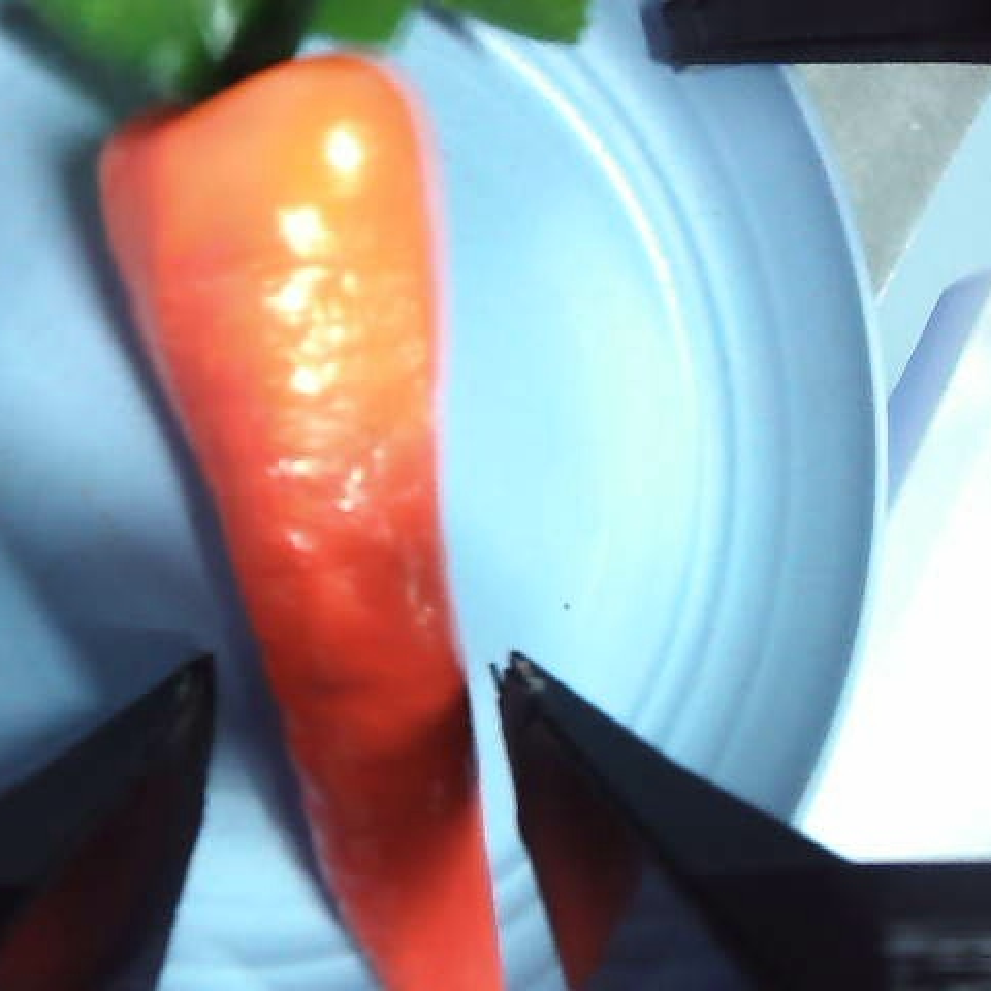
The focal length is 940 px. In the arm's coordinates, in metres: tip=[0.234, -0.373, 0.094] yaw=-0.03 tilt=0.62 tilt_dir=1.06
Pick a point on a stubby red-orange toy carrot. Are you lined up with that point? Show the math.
Stubby red-orange toy carrot: at (323, 517)
Going straight down, the gripper lands at: (359, 686)
Gap right in the image ~ -0.009 m
Gap up in the image ~ 0.022 m
Image right, in the arm's axes = (cos(yaw), sin(yaw)) = (cos(-0.03), sin(-0.03)) = (1.000, -0.030)
Image up, in the arm's axes = (-sin(yaw), cos(yaw)) = (0.030, 1.000)
Move = gap right * image right + gap up * image up = -0.009 * (1.000, -0.030) + 0.022 * (0.030, 1.000) = (-0.008, 0.022) m
Goal = tip + move = (0.234, -0.373) + (-0.008, 0.022) = (0.226, -0.351) m
Length of the move = sqrt((-0.008)**2 + 0.022**2) = 0.023 m
Lined up (within 0.02 m)? 0.023 >= 0.02, so no
